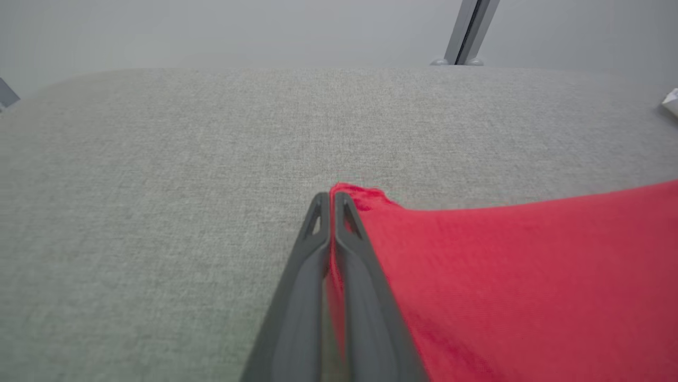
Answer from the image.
(1) What's the depth to the point at (x=138, y=25)? Tell me briefly.
Solution: Close to 18.5 in.
(2) Estimate how far from the lens the point at (x=260, y=225) is. Tell me briefly.
Solution: Somewhere near 5.1 in.
(3) Which has the lower depth value, the point at (x=187, y=241) or the point at (x=406, y=77)? Tell me briefly.
Solution: The point at (x=187, y=241), I think.
(4) How far off is the point at (x=83, y=340) from whoever took this picture? Tell me briefly.
Solution: 3.7 in or so.
(5) Tell me the depth offset from the point at (x=159, y=270) to the point at (x=193, y=170). Tell me briefly.
Solution: by 1.6 in
(6) How far from the point at (x=187, y=241) is the point at (x=138, y=25)? Tell me briefly.
Solution: 22.2 in
